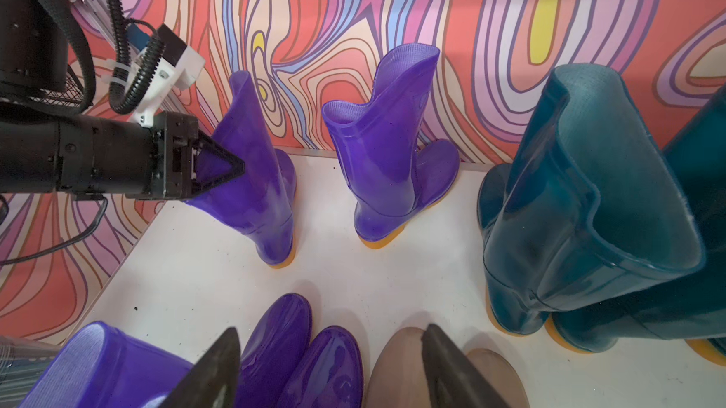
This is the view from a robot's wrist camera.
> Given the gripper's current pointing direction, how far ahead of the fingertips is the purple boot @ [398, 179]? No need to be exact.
0.25 m.
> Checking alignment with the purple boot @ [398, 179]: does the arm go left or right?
Right.
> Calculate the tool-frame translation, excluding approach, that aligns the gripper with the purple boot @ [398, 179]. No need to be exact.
0.08 m to the right and 0.06 m down.
